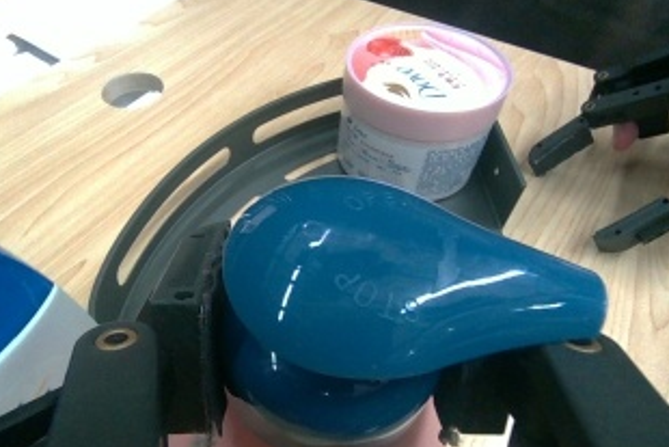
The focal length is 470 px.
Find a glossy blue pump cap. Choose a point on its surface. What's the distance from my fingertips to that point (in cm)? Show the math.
Where the fingertips would meet: at (316, 277), depth ≈ 11.4 cm
Glossy blue pump cap: at (378, 290), depth ≈ 7.1 cm
Ahead = object depth − fingertip depth = 7.1 − 11.4 = -4.3 cm
Right of the fingertips ≈ 0.6 cm
Down from the fingertips ≈ -0.1 cm
Total distance = √(ahead² + right² + down²) = √((-4.3)² + 0.6² + (-0.1)²) = 4.3 cm
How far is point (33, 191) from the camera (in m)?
0.312
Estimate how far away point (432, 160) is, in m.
0.270
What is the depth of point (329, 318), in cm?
7.1
